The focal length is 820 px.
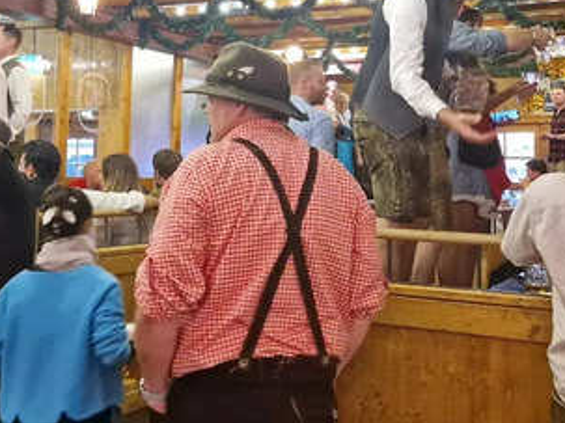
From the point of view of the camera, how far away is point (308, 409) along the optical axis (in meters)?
2.01

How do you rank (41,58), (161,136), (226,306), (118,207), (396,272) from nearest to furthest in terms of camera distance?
1. (226,306)
2. (396,272)
3. (118,207)
4. (41,58)
5. (161,136)

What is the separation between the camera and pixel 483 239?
2769mm

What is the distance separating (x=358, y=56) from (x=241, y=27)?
8.15 ft

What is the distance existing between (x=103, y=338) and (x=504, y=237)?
1.24 m

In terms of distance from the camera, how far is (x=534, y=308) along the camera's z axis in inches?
111

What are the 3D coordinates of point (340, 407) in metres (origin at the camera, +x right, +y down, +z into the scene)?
(0.21, 0.71, 3.13)

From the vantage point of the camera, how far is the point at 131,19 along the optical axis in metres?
10.6

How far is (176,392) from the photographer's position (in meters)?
2.02

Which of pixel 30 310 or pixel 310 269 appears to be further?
pixel 30 310

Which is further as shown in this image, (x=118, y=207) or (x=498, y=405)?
(x=118, y=207)

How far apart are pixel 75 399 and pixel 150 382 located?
2.03 ft

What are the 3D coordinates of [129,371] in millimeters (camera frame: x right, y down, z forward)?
(-855, 878, 4667)

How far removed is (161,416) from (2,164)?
1.32 metres

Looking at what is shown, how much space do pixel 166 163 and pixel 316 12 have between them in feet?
20.3

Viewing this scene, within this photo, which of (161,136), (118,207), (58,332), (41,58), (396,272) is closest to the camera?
(58,332)

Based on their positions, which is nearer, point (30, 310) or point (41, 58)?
point (30, 310)

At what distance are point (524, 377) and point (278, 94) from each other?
137 cm

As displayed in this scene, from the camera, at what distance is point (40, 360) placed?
2.55m

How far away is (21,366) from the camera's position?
2.58 m

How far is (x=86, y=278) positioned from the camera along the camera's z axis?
8.52ft

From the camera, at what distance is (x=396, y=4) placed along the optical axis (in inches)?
110

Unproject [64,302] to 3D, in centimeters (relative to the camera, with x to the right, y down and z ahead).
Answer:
(-68, 28, 257)
